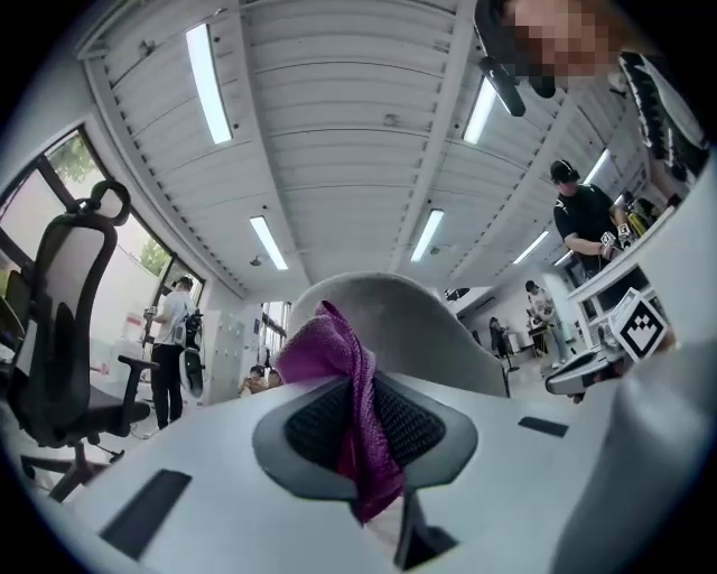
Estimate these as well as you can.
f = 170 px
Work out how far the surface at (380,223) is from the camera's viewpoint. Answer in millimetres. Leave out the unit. 2765
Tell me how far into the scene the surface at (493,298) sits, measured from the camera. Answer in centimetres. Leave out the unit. 540.0
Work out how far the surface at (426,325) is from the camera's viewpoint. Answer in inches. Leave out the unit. 7.9
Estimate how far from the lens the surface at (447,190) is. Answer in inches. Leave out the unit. 87.7
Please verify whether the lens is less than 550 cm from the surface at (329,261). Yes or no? yes
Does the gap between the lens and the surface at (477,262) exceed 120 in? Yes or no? yes
